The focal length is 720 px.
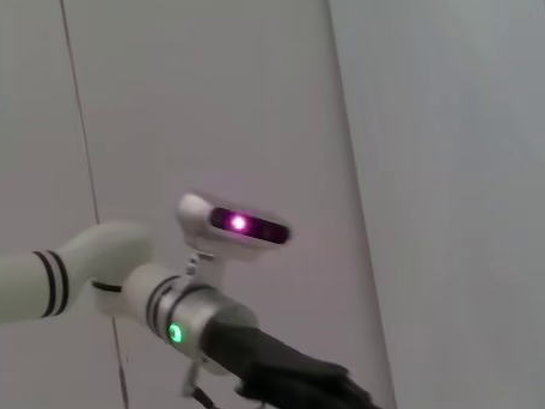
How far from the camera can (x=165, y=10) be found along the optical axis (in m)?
0.972

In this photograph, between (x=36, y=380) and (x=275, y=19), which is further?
(x=275, y=19)

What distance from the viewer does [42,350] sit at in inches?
35.17

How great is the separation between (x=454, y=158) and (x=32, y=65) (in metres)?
0.525

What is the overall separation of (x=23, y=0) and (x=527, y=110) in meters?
0.606

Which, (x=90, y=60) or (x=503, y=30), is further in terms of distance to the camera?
(x=90, y=60)

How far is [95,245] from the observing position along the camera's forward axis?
667mm

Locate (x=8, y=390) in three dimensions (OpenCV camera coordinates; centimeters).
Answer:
(-31.6, 22.3, 87.5)

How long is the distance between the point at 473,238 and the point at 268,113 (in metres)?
0.351

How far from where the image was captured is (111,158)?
94.2cm

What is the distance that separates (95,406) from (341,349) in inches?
14.14

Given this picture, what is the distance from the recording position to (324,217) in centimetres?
106.0

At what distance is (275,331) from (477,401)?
29.1 centimetres

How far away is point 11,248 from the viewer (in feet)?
2.910

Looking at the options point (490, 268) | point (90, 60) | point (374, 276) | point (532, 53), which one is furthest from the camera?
point (374, 276)

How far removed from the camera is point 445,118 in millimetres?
854

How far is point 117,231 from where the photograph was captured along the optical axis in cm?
68.6

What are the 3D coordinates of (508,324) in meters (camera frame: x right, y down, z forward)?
(0.263, 0.134, 0.801)

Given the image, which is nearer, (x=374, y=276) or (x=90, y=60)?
(x=90, y=60)

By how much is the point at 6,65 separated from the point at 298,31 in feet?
1.297

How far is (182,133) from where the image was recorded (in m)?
0.980

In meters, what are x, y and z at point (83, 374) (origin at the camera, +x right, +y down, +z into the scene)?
(-0.237, 0.214, 0.910)

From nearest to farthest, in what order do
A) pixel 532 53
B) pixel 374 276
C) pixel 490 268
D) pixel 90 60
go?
pixel 532 53, pixel 490 268, pixel 90 60, pixel 374 276
